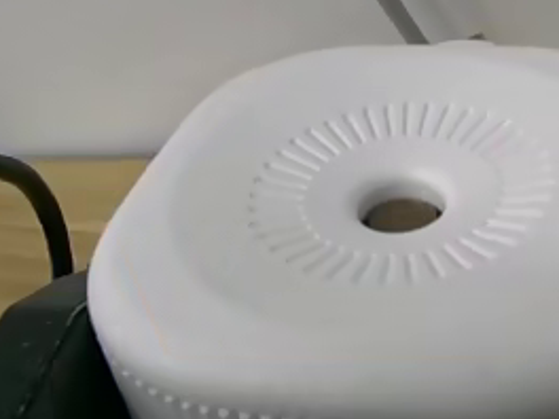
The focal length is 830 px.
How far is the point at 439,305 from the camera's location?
0.215ft

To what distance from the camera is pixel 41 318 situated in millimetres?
84

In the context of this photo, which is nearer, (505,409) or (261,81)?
(505,409)

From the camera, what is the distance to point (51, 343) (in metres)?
0.08

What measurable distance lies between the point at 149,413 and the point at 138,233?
0.02 metres

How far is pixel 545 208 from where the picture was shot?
0.07 m

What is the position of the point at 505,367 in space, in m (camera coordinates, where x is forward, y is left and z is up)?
(0.060, -0.017, -0.012)

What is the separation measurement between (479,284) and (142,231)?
1.25 inches

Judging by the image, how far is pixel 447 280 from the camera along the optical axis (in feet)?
0.22

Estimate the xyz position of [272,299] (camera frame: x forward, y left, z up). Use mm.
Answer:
(69, 0, -7)

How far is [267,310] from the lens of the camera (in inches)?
2.70

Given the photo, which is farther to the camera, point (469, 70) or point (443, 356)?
point (469, 70)

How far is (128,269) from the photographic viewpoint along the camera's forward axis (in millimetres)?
76

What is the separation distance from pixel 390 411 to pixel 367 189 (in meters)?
0.03

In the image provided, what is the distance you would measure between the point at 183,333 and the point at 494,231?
0.092 feet

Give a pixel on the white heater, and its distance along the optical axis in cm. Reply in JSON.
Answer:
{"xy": [405, 341], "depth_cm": 6.3}

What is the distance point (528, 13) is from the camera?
11.29 inches

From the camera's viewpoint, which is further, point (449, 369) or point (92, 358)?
point (92, 358)
